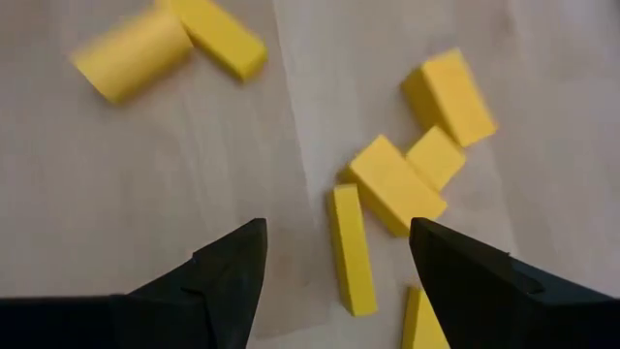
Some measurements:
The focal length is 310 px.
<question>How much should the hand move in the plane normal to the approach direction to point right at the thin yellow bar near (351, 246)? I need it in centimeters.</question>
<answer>Move the gripper 1.2 centimeters to the right and 4.7 centimeters down.</answer>
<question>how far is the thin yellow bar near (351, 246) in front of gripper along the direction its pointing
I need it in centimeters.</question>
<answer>6.1 centimeters ahead.</answer>
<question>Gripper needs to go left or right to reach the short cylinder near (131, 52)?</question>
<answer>I'd say left.</answer>
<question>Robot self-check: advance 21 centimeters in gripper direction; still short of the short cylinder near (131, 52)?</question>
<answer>No</answer>
